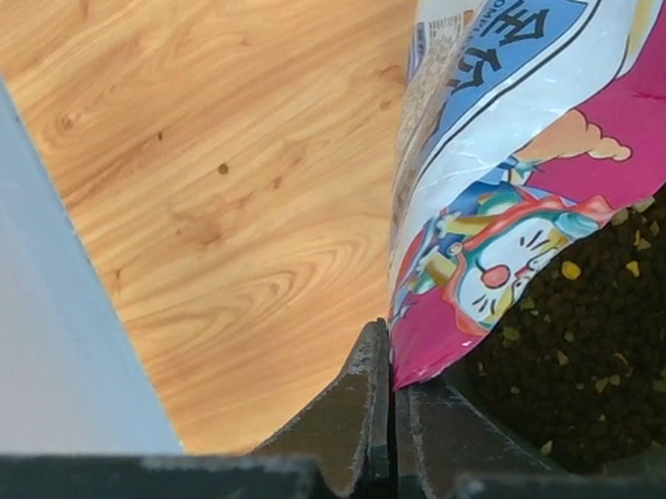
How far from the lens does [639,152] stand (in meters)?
0.107

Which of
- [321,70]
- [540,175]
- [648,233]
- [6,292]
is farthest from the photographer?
[6,292]

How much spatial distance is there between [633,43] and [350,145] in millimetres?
345

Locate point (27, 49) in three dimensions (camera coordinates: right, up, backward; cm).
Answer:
(-23.5, 15.5, -52.5)

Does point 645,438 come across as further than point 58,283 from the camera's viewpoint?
No

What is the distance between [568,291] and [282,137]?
0.223 metres

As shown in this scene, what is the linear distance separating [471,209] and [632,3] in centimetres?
4.3

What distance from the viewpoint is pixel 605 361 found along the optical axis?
0.401 meters

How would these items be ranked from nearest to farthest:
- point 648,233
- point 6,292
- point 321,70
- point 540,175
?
point 540,175
point 648,233
point 321,70
point 6,292

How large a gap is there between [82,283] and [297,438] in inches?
20.00

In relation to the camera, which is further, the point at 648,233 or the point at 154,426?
the point at 154,426

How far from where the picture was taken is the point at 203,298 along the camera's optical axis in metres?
0.508

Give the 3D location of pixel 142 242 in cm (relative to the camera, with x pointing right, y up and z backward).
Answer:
(-14.7, 0.6, -51.8)

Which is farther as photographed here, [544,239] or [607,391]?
[607,391]

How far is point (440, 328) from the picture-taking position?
0.359 feet

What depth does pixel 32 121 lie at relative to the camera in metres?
0.534

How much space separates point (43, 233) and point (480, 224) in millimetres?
511

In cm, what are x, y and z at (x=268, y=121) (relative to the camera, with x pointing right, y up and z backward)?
(-4.4, 9.0, -46.4)

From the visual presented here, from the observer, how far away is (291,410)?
0.498 meters

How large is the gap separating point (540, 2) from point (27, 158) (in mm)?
538

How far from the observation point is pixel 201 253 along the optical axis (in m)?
0.502

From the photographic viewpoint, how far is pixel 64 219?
0.555m

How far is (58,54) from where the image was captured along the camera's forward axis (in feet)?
1.691
